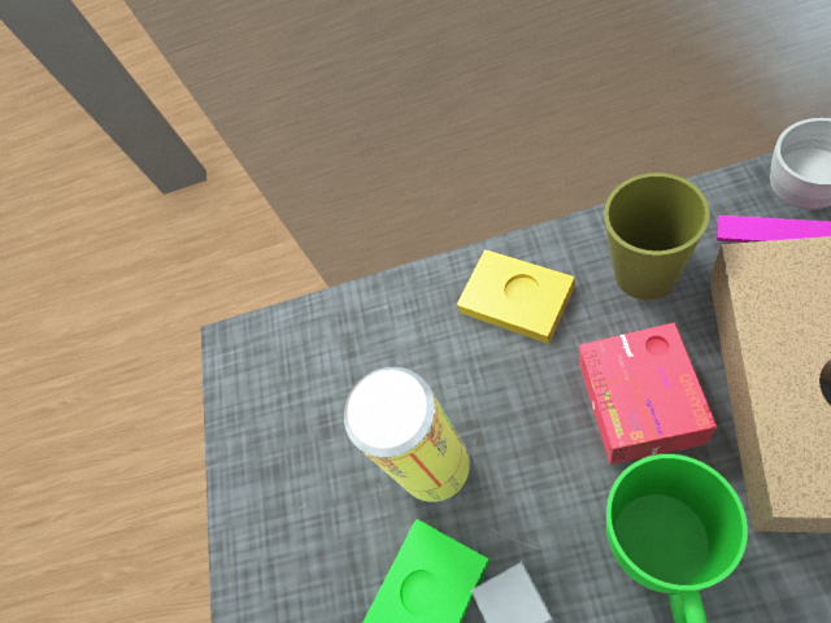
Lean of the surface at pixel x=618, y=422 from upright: 90 deg
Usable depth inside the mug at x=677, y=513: 3.0 inches
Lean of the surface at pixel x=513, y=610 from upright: 90 deg
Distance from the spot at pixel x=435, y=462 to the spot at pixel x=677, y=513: 6.6 inches
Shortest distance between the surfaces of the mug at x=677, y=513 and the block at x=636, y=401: 0.8 inches
